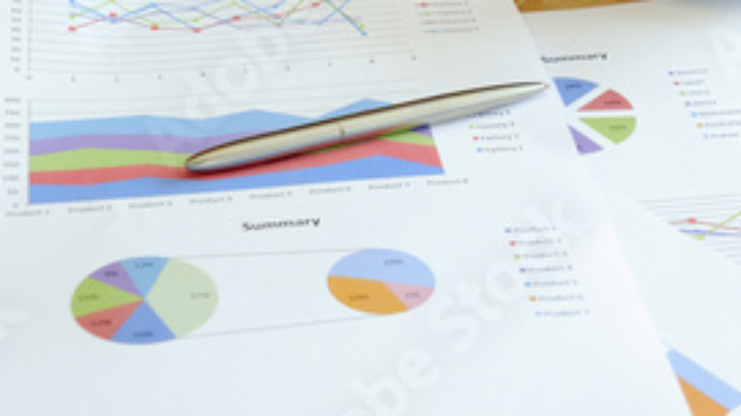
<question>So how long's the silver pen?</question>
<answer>12.8 centimetres</answer>
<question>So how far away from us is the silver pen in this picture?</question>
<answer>69.8 centimetres</answer>
